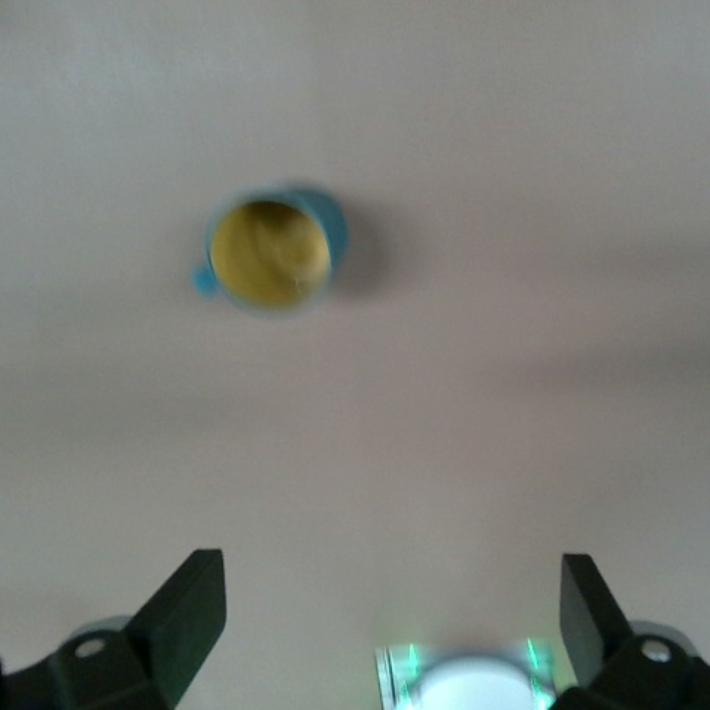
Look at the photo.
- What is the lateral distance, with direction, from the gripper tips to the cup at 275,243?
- Left: 11.6 cm
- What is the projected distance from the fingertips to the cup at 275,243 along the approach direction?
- 31.6 cm
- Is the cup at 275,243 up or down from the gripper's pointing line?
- Up
